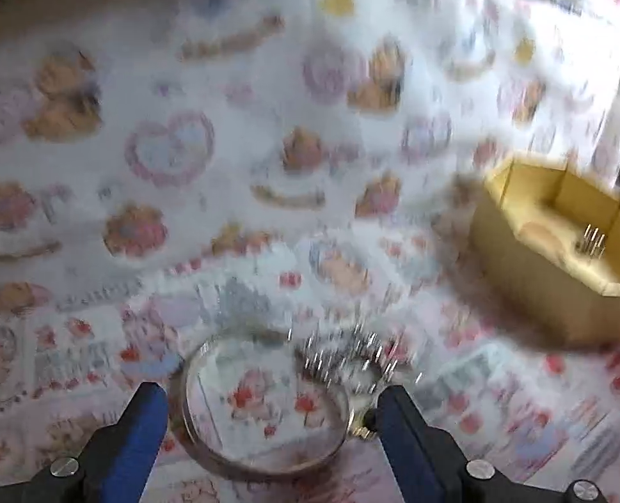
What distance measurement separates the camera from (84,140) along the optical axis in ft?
0.410

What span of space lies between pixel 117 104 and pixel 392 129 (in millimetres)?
128

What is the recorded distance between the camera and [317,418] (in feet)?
0.442

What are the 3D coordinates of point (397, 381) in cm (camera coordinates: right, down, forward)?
(3.6, 5.1, 14.9)

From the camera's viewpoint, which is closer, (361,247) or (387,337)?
(387,337)

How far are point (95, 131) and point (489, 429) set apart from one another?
190 mm

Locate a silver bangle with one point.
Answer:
[265,411]

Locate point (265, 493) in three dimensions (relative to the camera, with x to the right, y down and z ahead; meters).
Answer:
(-0.013, 0.079, 0.111)

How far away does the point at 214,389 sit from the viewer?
0.454 ft

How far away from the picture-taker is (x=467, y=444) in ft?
0.423

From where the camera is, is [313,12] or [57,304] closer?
[313,12]

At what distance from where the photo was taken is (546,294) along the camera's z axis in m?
0.166

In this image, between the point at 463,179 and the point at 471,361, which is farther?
the point at 463,179

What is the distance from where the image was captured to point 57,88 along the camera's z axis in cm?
10.7

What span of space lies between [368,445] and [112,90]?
0.517ft

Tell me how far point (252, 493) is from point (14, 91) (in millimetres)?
160

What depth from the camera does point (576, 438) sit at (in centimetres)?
12.8

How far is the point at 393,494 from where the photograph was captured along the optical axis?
4.51 inches
